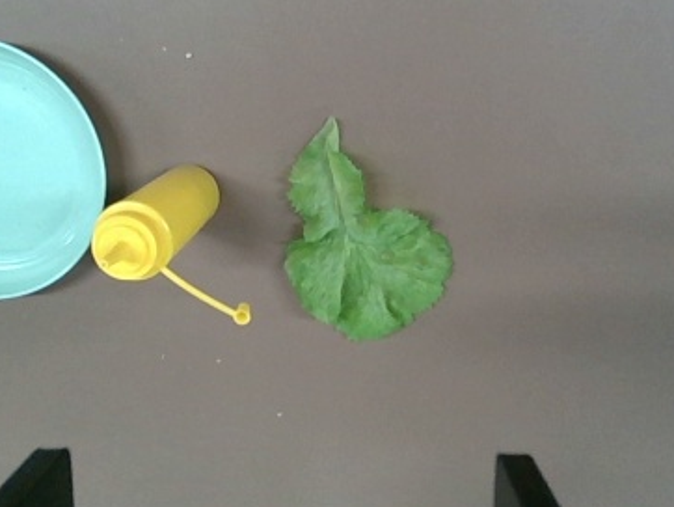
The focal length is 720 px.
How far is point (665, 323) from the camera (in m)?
0.558
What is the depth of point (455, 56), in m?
0.518
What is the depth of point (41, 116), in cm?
53.6
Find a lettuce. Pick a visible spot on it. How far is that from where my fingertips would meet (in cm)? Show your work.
Where the fingertips would meet: pixel (290, 470), depth ≈ 16.4 cm
Lettuce: pixel (362, 250), depth ≈ 54.4 cm
Forward = object depth - fingertip depth = 54.4 - 16.4 = 38.0 cm
Right of the fingertips ≈ 2.9 cm
Down from the fingertips ≈ -2.8 cm
Distance = √(forward² + right² + down²) = √(38.0² + 2.9² + (-2.8)²) = 38.2 cm
